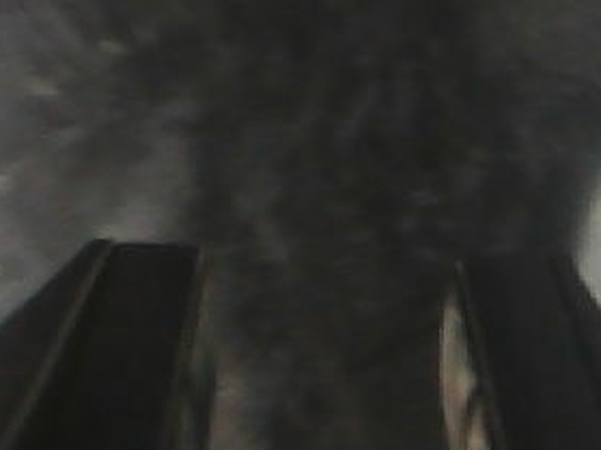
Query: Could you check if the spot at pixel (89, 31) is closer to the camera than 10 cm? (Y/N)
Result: N
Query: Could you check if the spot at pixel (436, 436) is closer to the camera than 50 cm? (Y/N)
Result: Y
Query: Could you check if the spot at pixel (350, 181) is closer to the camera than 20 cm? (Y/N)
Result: N
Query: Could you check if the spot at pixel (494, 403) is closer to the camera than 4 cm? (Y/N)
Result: N
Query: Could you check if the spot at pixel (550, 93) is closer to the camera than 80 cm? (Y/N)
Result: Y
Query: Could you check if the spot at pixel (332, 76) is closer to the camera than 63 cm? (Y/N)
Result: Y
